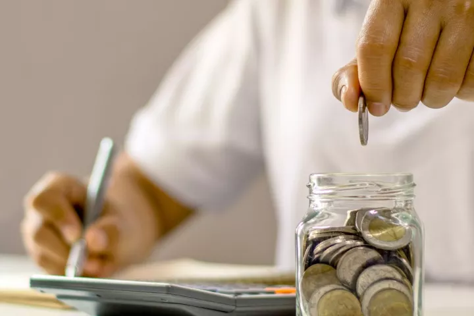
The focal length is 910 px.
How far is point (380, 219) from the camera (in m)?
0.43
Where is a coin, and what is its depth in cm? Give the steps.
Location: (363, 121)
Edge pixels: (362, 95), (364, 145)
Span in the image = √((364 − 362)² + (145 − 95)²) = 50 px
True span ≈ 2.4 cm
Depth = focal length × true span / span in the image = 910 × 2.4 / 50 = 43.7 cm
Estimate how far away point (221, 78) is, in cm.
99.2
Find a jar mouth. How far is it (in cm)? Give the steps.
Location: (361, 185)
Edge pixels: (307, 184), (414, 185)
Span in the image = √((414 − 307)² + (185 − 184)²) = 107 px
True span ≈ 5.2 cm
Depth = focal length × true span / span in the image = 910 × 5.2 / 107 = 44.2 cm
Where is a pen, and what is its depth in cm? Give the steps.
Location: (91, 205)
Edge pixels: (72, 276), (110, 139)
Span in the image = √((110 − 72)² + (276 − 139)²) = 142 px
True span ≈ 11.8 cm
Depth = focal length × true span / span in the image = 910 × 11.8 / 142 = 75.6 cm
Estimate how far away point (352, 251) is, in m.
0.42
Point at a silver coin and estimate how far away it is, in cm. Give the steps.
Location: (384, 230)
Edge pixels: (362, 219), (408, 243)
Span in the image = √((408 − 362)² + (243 − 219)²) = 52 px
True span ≈ 2.4 cm
Depth = focal length × true span / span in the image = 910 × 2.4 / 52 = 42.0 cm
